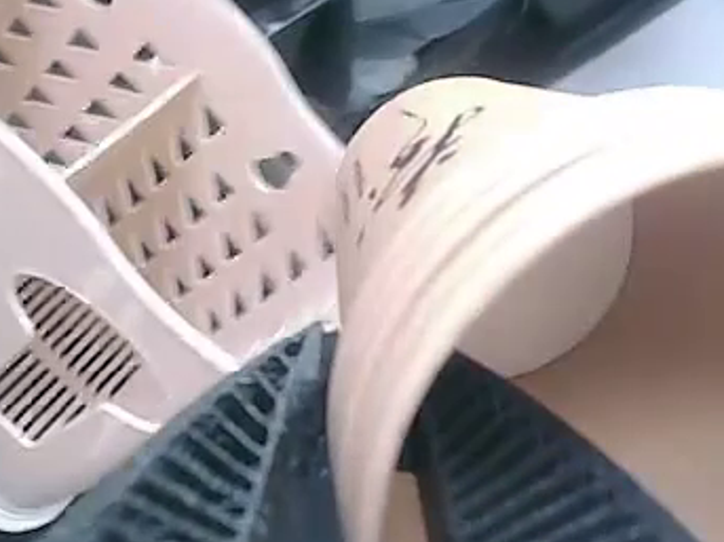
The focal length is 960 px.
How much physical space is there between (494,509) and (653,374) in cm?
8.9

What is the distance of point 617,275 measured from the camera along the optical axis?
0.603 ft

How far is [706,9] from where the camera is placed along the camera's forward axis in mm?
1446

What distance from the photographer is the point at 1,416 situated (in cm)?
30.8

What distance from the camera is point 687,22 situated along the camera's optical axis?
1.471m

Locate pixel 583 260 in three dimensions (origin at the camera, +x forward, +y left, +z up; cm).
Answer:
(18.1, -4.2, 0.2)

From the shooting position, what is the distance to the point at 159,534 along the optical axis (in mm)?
95

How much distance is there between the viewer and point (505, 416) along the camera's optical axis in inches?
4.32

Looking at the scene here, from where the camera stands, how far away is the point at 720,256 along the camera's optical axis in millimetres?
162

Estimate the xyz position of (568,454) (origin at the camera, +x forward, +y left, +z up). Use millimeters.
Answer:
(103, -22, -19)

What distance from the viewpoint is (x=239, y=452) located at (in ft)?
0.348

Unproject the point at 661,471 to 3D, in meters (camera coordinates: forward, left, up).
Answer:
(0.164, -0.051, -0.034)

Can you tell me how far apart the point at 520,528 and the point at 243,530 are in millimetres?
27

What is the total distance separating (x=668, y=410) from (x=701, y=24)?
56.32 inches

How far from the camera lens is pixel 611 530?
9.3cm
